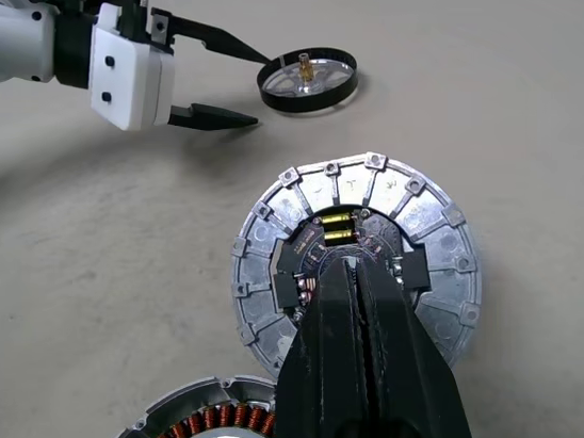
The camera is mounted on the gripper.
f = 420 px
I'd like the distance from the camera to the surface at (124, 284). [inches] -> Roughly 9.6 inches
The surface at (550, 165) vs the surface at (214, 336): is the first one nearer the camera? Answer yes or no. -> No
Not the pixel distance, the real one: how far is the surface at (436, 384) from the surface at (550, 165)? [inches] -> Roughly 9.3 inches
